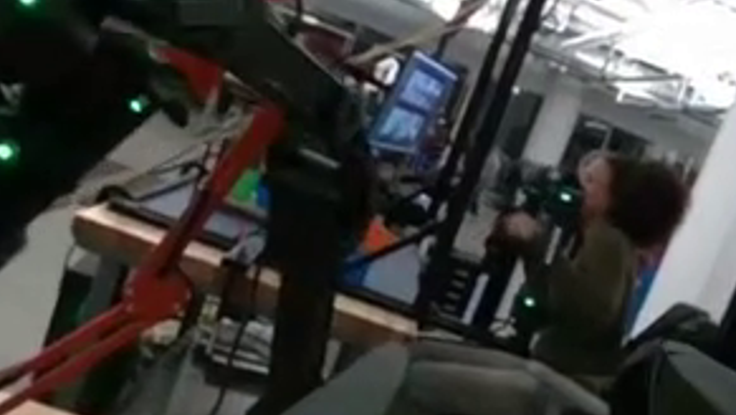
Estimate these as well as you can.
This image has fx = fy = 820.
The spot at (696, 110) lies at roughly 5.127 meters from the camera.
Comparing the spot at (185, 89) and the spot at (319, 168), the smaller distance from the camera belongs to the spot at (185, 89).
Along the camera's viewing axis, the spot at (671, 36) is 5.037 meters out.
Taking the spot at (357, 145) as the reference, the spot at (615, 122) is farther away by 4.723 meters.
